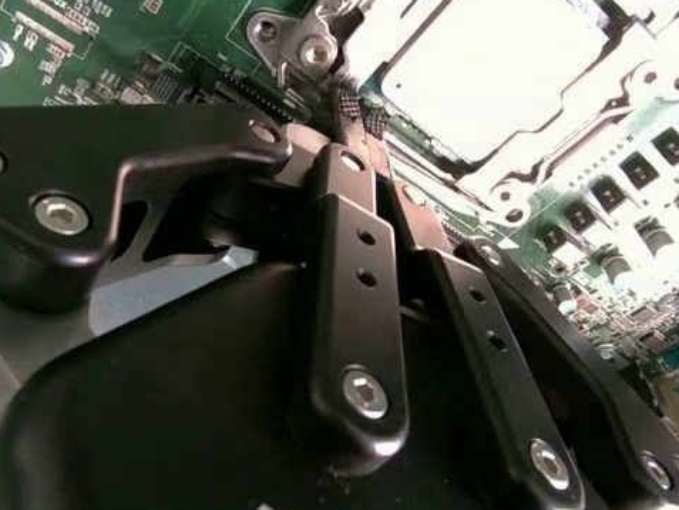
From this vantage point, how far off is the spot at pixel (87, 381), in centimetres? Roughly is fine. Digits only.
6
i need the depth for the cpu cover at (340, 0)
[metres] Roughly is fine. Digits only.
0.13
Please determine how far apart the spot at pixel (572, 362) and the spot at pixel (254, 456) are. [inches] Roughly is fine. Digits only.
3
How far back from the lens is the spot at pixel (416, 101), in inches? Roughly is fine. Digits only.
6
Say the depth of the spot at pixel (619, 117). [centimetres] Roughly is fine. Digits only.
15
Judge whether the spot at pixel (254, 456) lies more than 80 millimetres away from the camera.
nope
